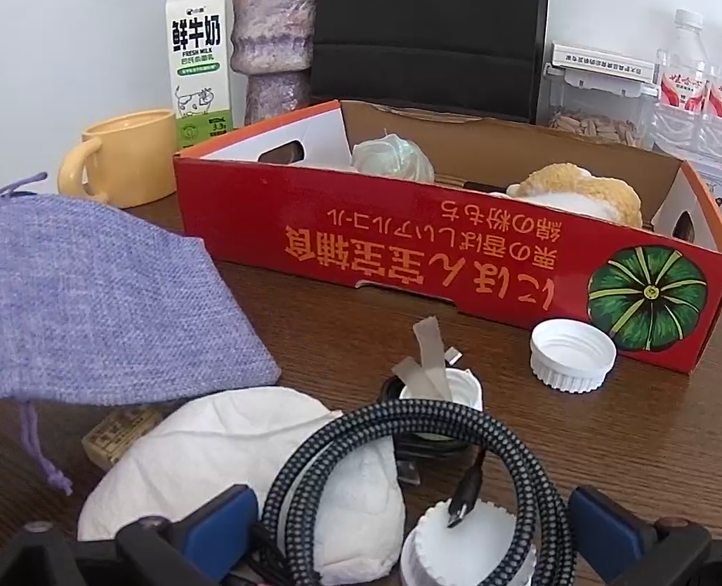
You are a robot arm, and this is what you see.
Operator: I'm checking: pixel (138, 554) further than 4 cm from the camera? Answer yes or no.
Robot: yes
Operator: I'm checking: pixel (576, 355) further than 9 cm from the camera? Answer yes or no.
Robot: yes
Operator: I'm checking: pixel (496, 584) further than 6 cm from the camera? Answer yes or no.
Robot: yes
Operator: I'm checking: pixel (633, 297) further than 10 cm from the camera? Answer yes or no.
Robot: yes
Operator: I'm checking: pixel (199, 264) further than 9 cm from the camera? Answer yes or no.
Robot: yes
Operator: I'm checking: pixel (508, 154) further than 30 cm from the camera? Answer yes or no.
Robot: yes
